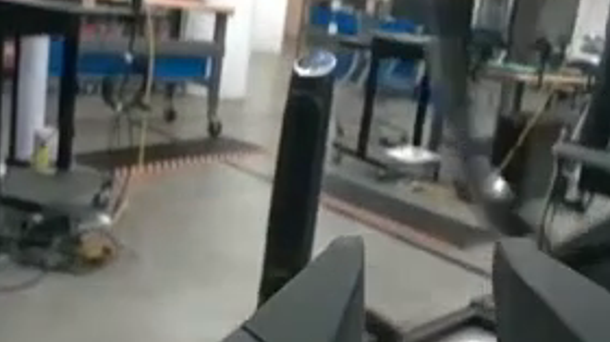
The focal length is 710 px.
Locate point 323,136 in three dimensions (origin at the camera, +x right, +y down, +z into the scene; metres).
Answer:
(0.056, -0.099, 2.001)

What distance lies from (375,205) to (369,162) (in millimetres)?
779

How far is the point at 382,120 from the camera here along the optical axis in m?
5.428

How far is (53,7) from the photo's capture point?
10.258 ft

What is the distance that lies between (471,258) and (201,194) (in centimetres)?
152.5

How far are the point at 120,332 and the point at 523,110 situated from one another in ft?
11.450

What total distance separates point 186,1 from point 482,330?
468.0 centimetres

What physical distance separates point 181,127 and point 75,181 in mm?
1888

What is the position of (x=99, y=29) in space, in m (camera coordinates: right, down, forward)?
(-1.014, -0.707, 3.585)

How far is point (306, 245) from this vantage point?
2077 mm

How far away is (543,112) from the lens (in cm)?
488.1

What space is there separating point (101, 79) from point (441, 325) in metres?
3.281

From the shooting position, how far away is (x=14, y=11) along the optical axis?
3083 millimetres

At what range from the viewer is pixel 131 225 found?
11.275 feet

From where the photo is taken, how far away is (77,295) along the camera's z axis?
8.867ft

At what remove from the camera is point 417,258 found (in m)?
3.461

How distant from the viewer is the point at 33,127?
3639mm

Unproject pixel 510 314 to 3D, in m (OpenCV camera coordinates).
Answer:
(0.028, 0.019, 0.093)

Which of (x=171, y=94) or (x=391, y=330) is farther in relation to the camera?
(x=171, y=94)
